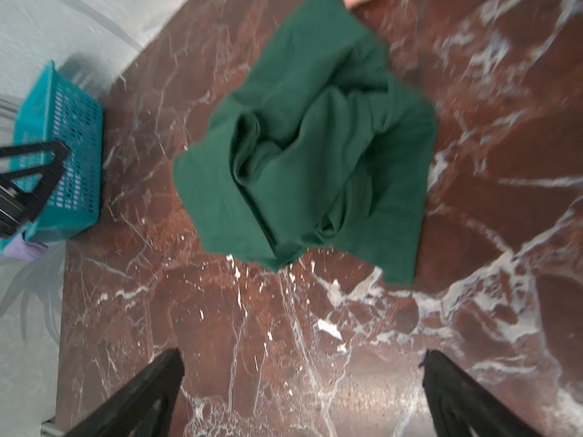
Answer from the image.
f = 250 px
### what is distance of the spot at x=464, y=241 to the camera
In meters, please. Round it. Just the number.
0.19

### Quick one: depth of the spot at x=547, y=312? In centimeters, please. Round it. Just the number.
16

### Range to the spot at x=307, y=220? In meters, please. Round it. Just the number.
0.18

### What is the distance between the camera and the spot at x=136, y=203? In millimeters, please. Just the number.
475

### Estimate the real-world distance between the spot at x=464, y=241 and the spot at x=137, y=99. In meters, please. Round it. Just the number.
0.61

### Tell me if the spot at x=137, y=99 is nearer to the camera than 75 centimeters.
Yes.

